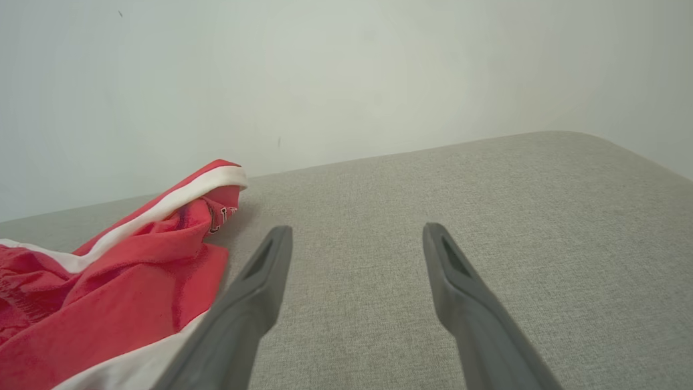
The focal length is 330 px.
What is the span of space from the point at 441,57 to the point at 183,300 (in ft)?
1.755

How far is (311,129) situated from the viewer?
0.627 metres

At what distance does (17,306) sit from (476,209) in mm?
353

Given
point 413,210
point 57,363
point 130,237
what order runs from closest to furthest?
point 57,363 → point 130,237 → point 413,210

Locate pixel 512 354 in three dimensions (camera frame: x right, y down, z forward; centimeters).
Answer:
(3.4, 3.3, 6.2)

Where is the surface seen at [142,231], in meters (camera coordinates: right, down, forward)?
(-0.153, 0.028, 0.254)

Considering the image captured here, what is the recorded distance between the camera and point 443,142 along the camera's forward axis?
62.6 centimetres

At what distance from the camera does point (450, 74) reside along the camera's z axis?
58.0 cm

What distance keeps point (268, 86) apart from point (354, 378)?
0.531 metres

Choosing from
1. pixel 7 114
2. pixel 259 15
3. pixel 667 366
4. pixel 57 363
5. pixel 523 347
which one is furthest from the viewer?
pixel 7 114

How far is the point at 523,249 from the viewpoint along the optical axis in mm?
239

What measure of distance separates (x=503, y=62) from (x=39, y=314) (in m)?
0.667

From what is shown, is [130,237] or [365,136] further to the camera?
[365,136]

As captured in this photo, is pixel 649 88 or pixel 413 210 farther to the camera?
pixel 649 88

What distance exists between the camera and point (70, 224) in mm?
423

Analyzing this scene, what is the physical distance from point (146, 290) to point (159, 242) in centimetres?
3.5

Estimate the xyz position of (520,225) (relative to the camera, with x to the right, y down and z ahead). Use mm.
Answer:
(147, 25, 264)

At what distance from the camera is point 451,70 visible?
0.577 metres

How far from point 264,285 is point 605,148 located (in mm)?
463

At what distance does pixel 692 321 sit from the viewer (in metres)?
0.164

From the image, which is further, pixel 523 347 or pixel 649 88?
pixel 649 88

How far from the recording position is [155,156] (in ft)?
2.150

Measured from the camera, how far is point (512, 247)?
0.794 ft
